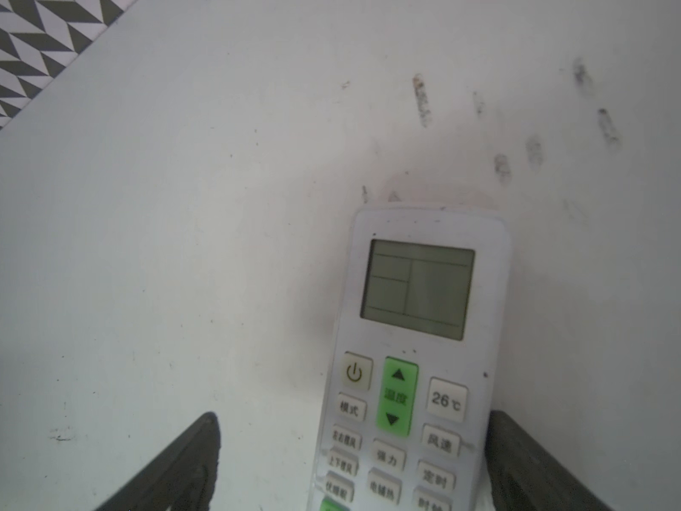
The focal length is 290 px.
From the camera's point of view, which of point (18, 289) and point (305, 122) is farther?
point (18, 289)

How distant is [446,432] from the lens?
0.254 ft

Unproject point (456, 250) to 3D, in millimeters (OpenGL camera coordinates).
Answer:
(33, 1, -81)

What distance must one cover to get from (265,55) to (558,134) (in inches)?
5.54

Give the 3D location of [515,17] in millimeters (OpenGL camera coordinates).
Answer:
(61, 78, -102)

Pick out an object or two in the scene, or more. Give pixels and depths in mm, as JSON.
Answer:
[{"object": "white air-conditioner remote", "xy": [417, 354], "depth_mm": 83}]

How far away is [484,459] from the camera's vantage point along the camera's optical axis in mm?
83

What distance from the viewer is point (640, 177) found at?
0.271 ft

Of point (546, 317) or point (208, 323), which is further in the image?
point (208, 323)

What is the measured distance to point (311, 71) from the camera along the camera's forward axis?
0.459 feet

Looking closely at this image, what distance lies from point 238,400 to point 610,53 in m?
0.190

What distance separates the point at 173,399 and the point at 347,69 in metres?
0.187

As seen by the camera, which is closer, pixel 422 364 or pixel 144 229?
pixel 422 364

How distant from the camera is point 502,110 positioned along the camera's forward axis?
0.101 m

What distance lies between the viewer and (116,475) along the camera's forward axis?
176 millimetres

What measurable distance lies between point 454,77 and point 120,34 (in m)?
0.269

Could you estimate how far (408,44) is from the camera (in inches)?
4.68

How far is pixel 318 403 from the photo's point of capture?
11.9 cm
